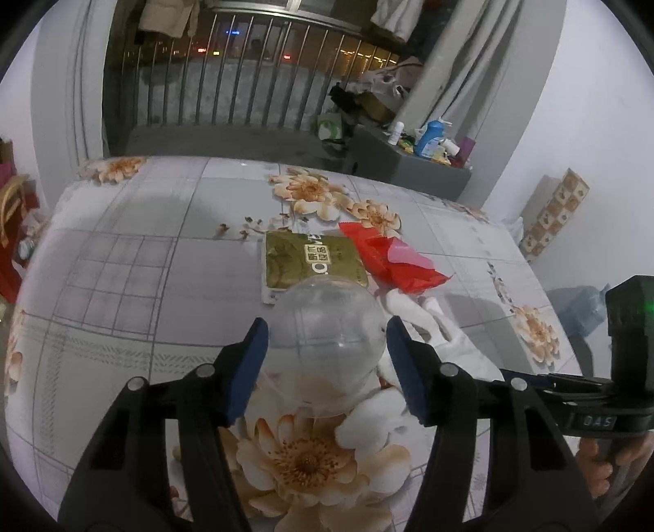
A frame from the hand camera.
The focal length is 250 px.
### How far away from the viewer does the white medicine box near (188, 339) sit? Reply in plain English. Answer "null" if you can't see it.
null

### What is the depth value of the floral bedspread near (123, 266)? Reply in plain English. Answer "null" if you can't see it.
Maybe 0.15 m.

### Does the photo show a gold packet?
Yep.

